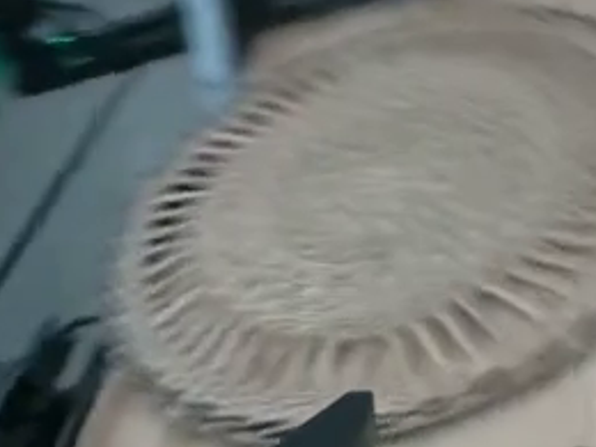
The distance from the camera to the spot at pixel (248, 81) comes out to 65.3 cm.
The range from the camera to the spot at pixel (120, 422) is 42.5 cm.
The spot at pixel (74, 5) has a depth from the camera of 82.7 cm.
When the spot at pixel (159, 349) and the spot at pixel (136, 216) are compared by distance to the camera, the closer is the spot at pixel (159, 349).
